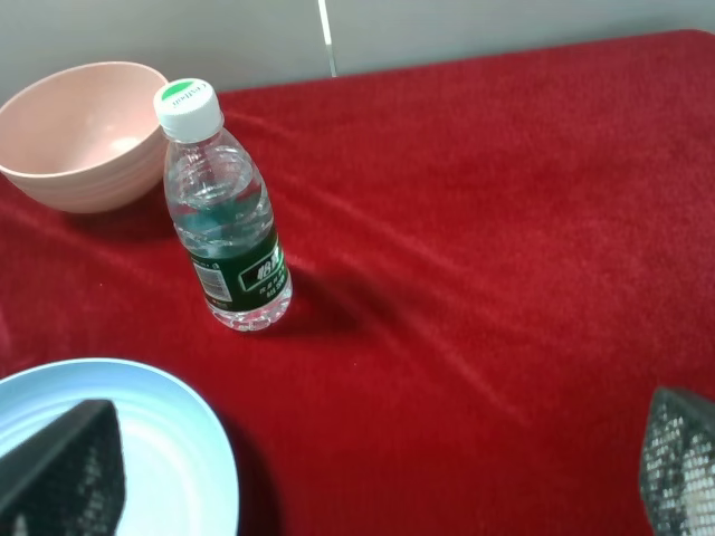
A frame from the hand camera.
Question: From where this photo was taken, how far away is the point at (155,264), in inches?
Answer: 20.0 in

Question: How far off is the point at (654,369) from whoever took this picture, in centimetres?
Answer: 41.0 cm

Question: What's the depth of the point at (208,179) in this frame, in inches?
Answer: 14.4 in

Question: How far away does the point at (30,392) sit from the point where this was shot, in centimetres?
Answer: 40.7 cm

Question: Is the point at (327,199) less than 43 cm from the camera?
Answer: no

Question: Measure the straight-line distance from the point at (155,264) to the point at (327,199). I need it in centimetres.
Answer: 14.1 cm

